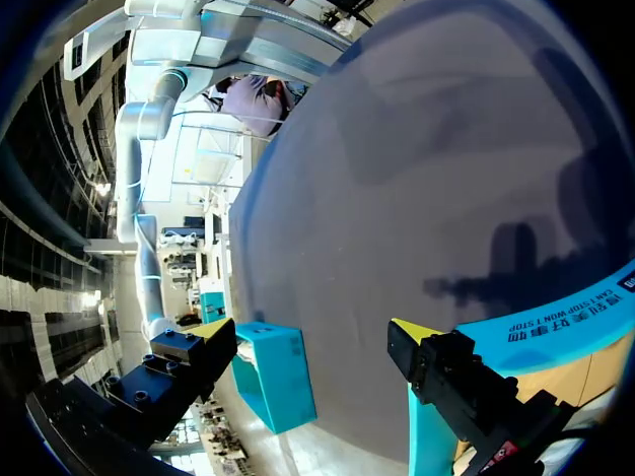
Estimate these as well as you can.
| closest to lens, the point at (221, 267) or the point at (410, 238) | The point at (410, 238) |
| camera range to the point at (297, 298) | 551 millimeters |
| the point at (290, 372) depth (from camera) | 478 millimeters |
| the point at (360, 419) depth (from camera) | 342 millimeters |
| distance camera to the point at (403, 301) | 306 millimeters |
